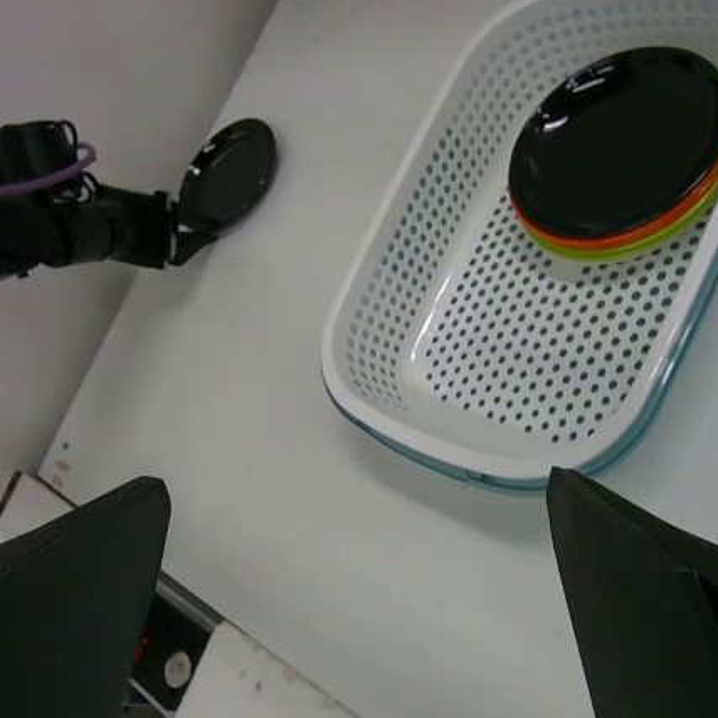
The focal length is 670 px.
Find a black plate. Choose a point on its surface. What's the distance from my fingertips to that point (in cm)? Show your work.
Where the fingertips would meet: pixel (356, 488), depth ≈ 14.9 cm
Black plate: pixel (629, 135), depth ≈ 44.7 cm
Forward = object depth - fingertip depth = 44.7 - 14.9 = 29.8 cm
Right of the fingertips ≈ 17.4 cm
Down from the fingertips ≈ -20.0 cm
Total distance = √(forward² + right² + down²) = √(29.8² + 17.4² + (-20.0)²) = 39.9 cm
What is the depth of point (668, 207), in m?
0.416
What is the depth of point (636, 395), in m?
0.347
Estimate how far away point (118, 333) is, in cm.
79.2
